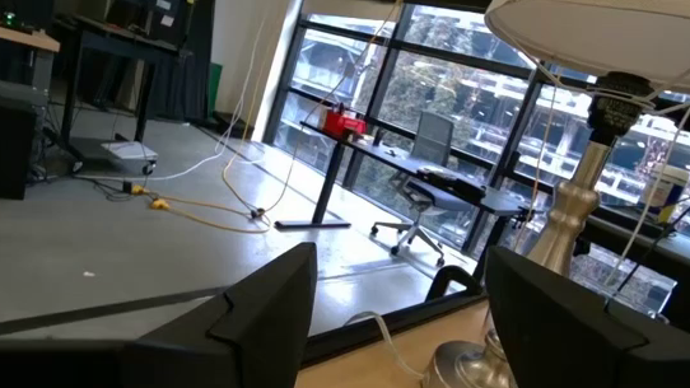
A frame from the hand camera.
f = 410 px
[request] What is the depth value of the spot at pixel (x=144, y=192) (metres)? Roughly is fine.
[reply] 2.80 metres
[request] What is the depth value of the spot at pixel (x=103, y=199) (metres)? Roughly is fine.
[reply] 2.54 metres
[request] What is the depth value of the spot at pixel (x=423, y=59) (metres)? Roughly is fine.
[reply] 4.02 metres
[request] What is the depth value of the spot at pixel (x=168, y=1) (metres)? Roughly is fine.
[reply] 2.96 metres
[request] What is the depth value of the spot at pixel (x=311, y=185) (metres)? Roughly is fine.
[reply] 4.22 metres
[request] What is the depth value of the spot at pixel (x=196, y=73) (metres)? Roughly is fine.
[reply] 4.54 metres
